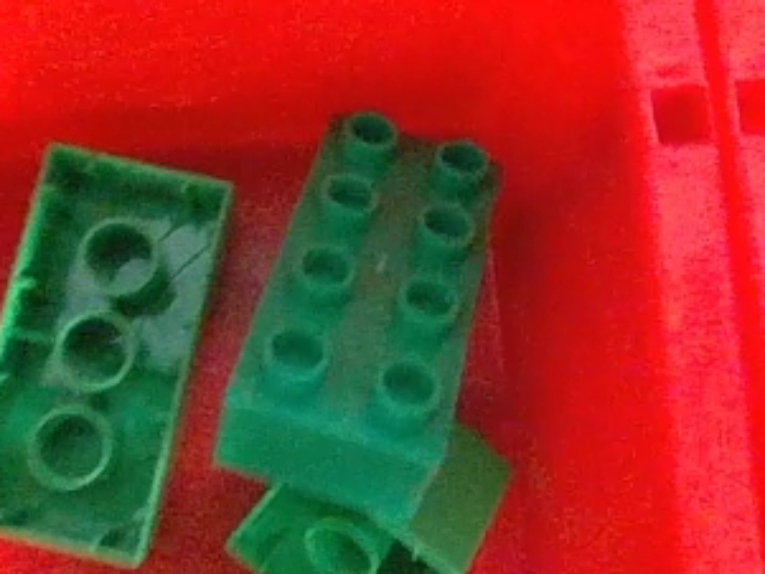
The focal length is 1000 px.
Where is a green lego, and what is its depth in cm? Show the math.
Position in the image: (67, 455)
Edges: (44, 545), (139, 163)
Size in the image = √((139 - 44)² + (545 - 163)²) = 394 px
Real size ≈ 6.3 cm
Depth = focal length × real size / size in the image = 1000 × 6.3 / 394 = 16.0 cm
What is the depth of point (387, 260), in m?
0.153
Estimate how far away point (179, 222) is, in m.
0.169
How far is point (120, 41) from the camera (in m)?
0.140
